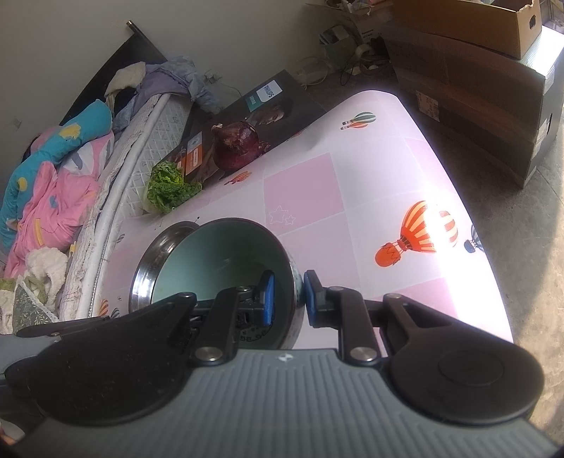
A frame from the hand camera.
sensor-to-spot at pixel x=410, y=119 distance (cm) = 35
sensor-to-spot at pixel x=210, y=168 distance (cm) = 59
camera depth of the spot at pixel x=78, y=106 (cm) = 134
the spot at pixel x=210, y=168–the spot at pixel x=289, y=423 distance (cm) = 60
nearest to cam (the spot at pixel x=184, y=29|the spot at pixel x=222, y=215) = spot at pixel x=222, y=215
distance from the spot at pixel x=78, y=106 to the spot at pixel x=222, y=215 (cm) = 189
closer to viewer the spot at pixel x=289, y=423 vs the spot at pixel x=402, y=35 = spot at pixel x=289, y=423
